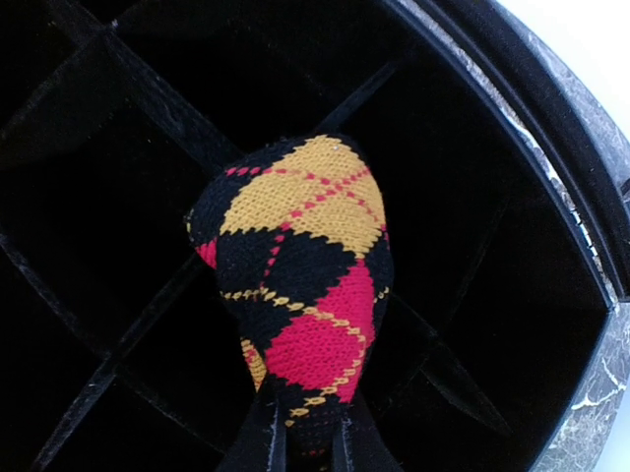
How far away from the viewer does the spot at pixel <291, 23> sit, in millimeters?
143
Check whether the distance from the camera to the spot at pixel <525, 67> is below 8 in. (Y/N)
Y.
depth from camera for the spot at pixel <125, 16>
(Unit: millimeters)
97
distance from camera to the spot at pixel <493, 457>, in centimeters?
12.3
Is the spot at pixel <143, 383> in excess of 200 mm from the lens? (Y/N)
N.
